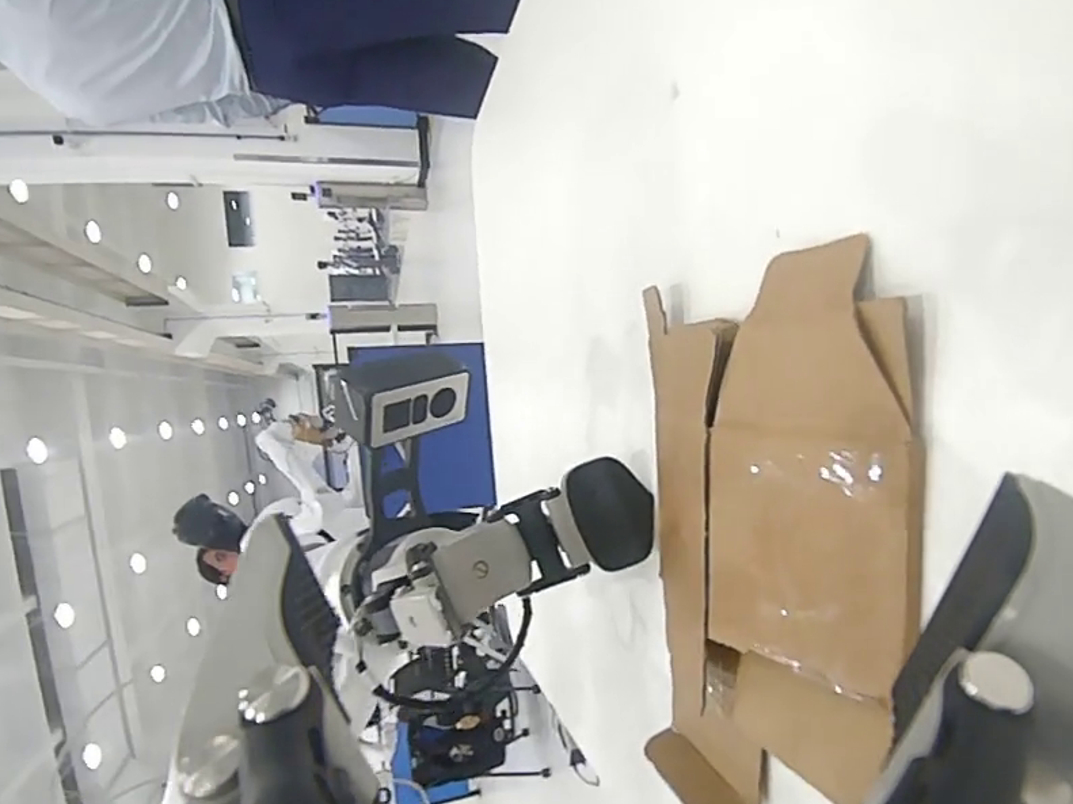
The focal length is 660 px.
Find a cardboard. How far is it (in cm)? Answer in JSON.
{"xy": [786, 420], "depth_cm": 20.7}
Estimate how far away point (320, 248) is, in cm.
574.6
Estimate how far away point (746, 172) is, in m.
0.24
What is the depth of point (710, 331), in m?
0.24
